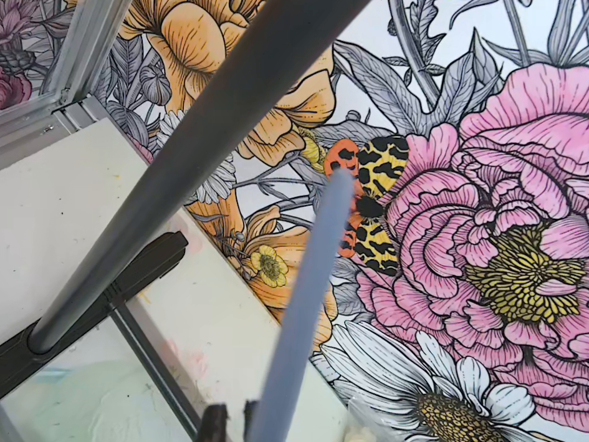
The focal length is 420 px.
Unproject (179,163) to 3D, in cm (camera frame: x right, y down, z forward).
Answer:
(-4.5, -2.1, 15.6)

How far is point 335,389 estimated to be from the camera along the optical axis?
2.084 feet

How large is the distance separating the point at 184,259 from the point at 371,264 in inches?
9.11

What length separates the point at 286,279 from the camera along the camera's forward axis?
22.36 inches

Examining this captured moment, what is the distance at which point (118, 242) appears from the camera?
0.667ft

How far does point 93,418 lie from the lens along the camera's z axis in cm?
39.7

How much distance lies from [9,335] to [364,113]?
391mm

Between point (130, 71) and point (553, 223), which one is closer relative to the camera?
point (553, 223)

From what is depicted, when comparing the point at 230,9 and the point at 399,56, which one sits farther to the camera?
the point at 230,9

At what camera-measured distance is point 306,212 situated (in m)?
0.495

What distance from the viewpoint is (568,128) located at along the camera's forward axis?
13.62 inches

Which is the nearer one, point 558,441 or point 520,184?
point 520,184

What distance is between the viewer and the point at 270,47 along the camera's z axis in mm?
115

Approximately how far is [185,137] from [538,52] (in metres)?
0.295

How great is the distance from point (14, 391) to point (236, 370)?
24.3 centimetres

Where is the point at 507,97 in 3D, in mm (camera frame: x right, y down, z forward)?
(165, -93, 352)

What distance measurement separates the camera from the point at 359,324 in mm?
546
